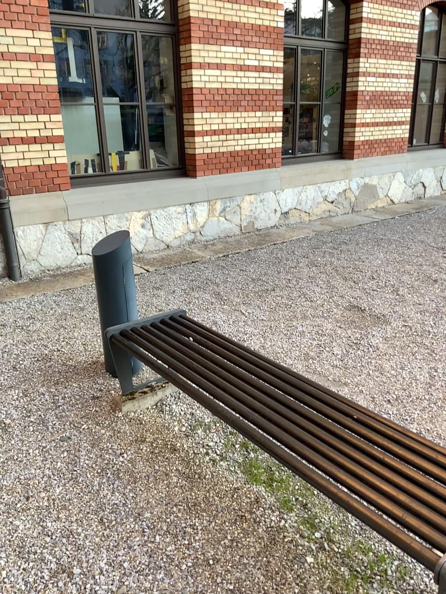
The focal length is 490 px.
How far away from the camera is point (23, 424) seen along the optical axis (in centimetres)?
278

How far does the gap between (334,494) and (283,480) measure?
0.77m

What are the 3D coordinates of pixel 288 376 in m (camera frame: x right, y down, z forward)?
(0.31, 0.40, 2.32)

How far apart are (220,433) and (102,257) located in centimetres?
129

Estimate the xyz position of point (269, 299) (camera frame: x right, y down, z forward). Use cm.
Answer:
(45, 8, 469)

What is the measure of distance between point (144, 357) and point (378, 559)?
139cm

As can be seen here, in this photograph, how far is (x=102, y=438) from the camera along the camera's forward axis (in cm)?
266

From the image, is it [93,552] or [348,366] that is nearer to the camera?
[93,552]

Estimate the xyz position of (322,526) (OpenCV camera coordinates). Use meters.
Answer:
(0.42, 0.99, 2.05)

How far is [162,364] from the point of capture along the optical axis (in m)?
2.46

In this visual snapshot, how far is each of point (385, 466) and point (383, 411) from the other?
4.09 feet

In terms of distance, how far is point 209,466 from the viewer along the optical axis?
2.45 metres

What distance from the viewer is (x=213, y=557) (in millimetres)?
1934

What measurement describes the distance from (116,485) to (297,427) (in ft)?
3.17

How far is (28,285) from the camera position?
492cm

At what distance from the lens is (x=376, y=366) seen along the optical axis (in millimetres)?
3416

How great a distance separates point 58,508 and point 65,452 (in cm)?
39

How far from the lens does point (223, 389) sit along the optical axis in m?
2.21

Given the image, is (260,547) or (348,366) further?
(348,366)

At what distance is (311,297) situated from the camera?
4.72m
